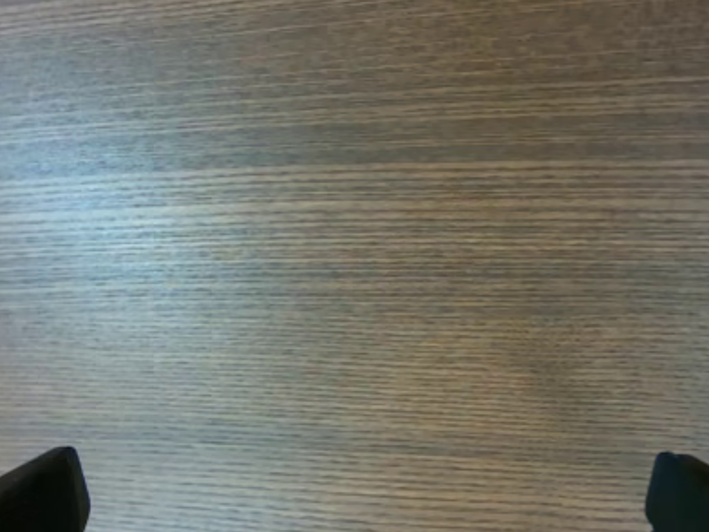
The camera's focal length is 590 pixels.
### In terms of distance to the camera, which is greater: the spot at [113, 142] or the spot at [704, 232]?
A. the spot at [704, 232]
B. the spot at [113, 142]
B

